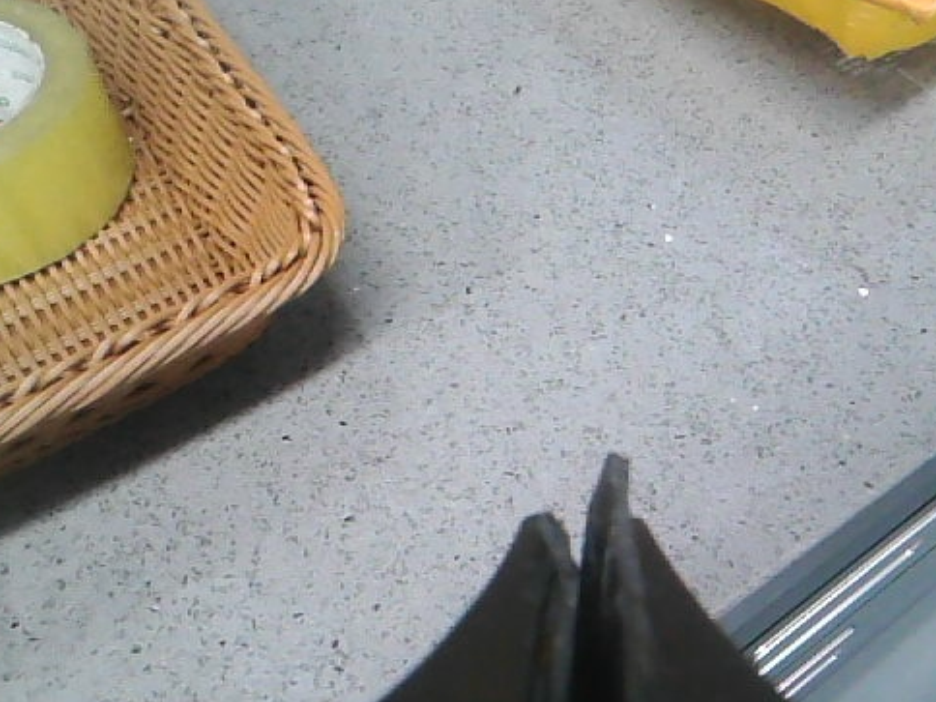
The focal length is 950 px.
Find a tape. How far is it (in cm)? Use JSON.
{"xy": [33, 130], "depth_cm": 32.7}
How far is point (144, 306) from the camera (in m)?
0.35
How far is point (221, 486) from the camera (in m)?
0.33
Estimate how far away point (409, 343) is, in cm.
35.8
